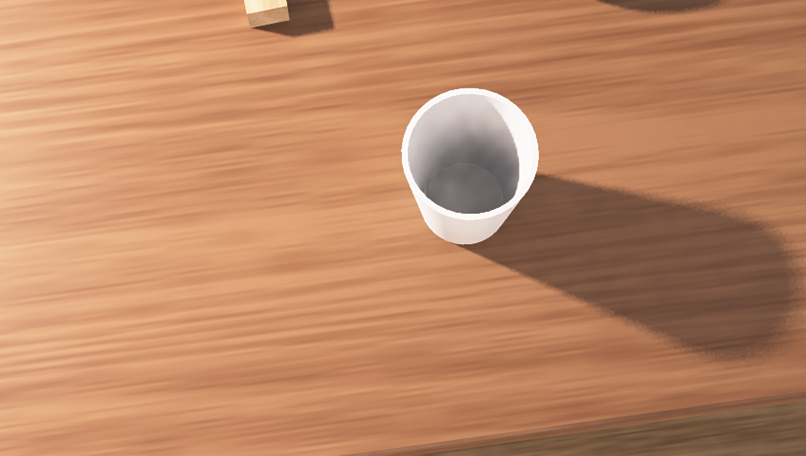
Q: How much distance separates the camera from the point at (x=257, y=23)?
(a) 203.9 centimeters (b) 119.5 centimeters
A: (b)
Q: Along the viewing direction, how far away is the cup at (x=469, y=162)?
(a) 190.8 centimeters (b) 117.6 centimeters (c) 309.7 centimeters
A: (b)
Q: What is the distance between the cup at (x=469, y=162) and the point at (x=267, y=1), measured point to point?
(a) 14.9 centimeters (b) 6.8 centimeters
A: (a)
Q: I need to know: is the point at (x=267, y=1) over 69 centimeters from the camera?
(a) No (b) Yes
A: (b)
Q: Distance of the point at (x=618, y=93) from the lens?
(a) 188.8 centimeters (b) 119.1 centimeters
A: (b)
